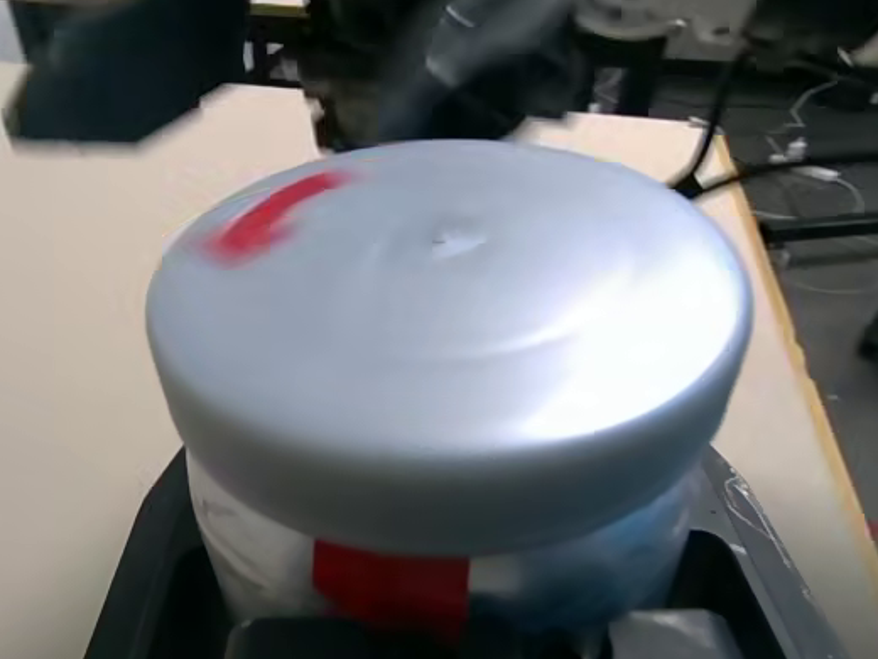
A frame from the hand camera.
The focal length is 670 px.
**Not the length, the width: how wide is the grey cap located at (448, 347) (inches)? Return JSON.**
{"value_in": 2.2}

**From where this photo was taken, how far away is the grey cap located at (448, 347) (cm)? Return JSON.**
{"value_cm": 5.9}

